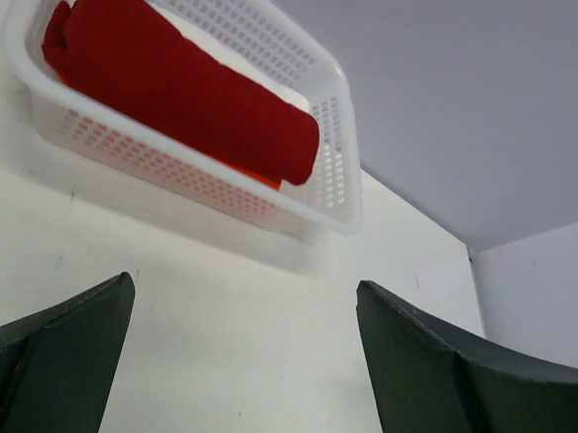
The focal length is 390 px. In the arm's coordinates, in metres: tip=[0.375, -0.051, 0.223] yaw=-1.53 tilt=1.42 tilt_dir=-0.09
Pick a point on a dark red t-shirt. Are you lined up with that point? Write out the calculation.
Dark red t-shirt: pixel (180, 94)
Where the gripper would land if lowered vertically: (76, 362)
Offset right in the image ≈ 0.006 m
Offset up in the image ≈ 0.203 m
Image right, in the arm's axes = (cos(yaw), sin(yaw)) = (cos(-1.53), sin(-1.53)) = (0.041, -0.999)
Image up, in the arm's axes = (-sin(yaw), cos(yaw)) = (0.999, 0.041)
Move = offset right × image right + offset up × image up = 0.006 × (0.041, -0.999) + 0.203 × (0.999, 0.041) = (0.203, 0.002) m
Goal = tip + move = (0.375, -0.051) + (0.203, 0.002) = (0.578, -0.049) m
Length of the move = √(0.203² + 0.002²) = 0.203 m
Lined up (within 0.02 m)? 0.203 ≥ 0.02, so no
